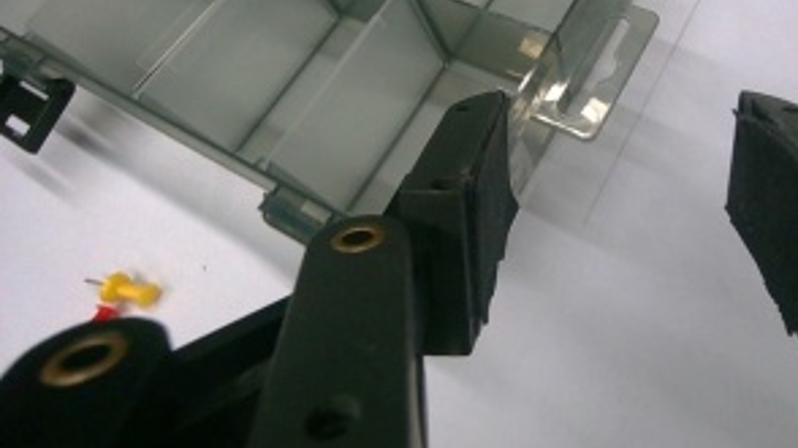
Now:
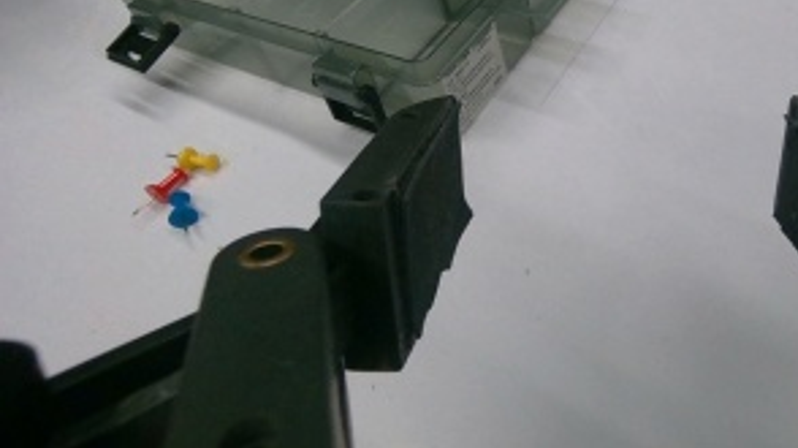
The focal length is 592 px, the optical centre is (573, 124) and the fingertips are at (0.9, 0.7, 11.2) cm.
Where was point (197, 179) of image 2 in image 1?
[131, 312]
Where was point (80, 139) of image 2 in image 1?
out of view
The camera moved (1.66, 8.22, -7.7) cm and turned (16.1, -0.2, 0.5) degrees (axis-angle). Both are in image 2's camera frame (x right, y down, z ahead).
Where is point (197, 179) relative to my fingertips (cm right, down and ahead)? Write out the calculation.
Same point in image 1: (131, 312)
Lens distortion: small
Corrected for the turn = (131, 312) rotated by (-16.1, 0.2, -0.5) degrees = (72, 523)
Disparity in y = 523 - 179 = 344 px
Pixels from centre = 523 - 124 = 399 px
Depth = (focal length * move down - pixels from centre * move ahead) / disparity = (592 * 8.22 - 399 * (-7.7)) / 344 = (4866.24 - (-3072.3)) / 344 = 7938.54 / 344 = 23.1 cm
Right of the camera = (x - centre x) * depth / focal length = (197 - 573) * 23.1 / 592 = -14.7 cm
Down from the camera = (y - centre y) * depth / focal length = (179 - 124) * 23.1 / 592 = 2.1 cm
Offset = (right, down, depth) - fingertips = (-14.7, 2.1, 23.1) - (0.9, 0.7, 11.2) = (-15.6, 1.4, 11.9) cm
Would the fingertips close on that exact spot? no
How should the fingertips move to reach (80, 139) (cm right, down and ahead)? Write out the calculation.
Same point in image 1: out of view, so can't triangulate
Estimated depth: about 25.4 cm
Right of the camera: about -21.4 cm
Down from the camera: about 0.7 cm
Offset = (right, down, depth) - fingertips = (-21.4, 0.7, 25.4) - (0.9, 0.7, 11.2) = (-22.3, 0.0, 14.2) cm
Would the fingertips close on that exact spot? no
